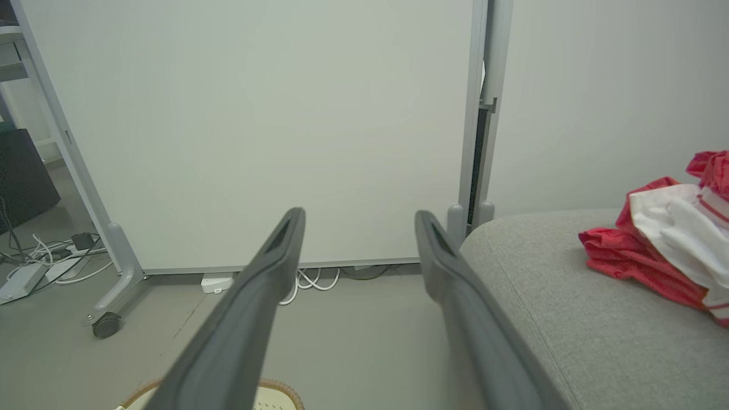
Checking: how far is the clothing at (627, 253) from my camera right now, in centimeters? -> about 27.2 cm
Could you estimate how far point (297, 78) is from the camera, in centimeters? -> about 59.8 cm
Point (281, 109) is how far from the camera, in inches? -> about 24.7 in
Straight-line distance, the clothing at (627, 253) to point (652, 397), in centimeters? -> about 13.8 cm
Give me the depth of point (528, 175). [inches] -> about 27.3 in
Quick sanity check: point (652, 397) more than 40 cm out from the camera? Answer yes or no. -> no
